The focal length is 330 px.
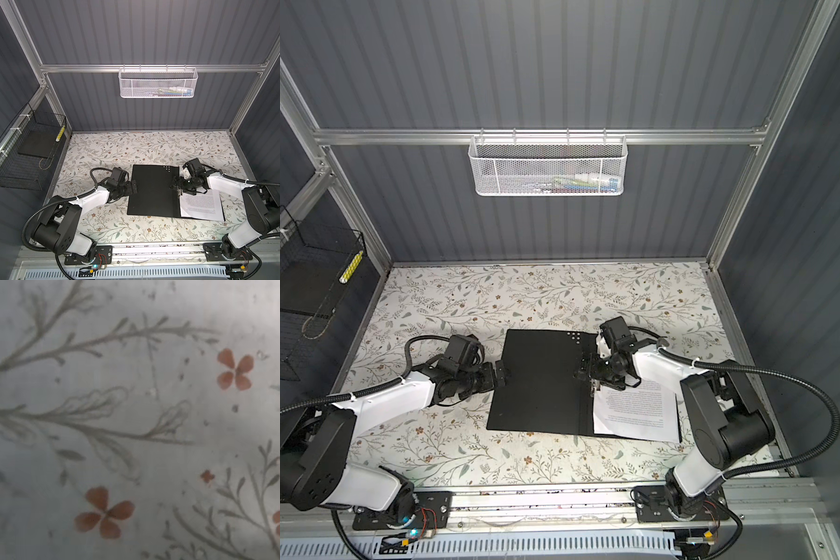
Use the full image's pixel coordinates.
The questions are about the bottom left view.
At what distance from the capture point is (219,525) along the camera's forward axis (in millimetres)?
104

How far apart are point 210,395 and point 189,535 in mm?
42

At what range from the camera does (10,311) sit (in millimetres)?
106

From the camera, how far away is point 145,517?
105 millimetres

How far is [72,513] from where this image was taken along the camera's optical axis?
0.105 metres

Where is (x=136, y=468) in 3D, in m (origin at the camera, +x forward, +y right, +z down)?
(0.105, 0.000, 0.014)

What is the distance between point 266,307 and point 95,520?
0.262ft

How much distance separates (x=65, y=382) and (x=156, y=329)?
0.028 m

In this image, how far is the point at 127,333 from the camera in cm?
10.5

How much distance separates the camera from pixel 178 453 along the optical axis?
104 millimetres

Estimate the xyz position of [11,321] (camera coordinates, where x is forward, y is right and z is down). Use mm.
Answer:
(106, -29, -22)

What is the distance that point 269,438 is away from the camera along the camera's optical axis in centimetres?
10.3

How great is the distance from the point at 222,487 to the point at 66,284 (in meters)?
0.067

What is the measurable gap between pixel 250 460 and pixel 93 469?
0.154 ft

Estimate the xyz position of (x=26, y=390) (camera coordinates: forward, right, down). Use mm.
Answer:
(106, -27, -6)

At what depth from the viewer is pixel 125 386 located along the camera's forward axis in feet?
0.343

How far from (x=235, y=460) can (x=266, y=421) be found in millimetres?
16

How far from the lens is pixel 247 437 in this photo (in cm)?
10.3
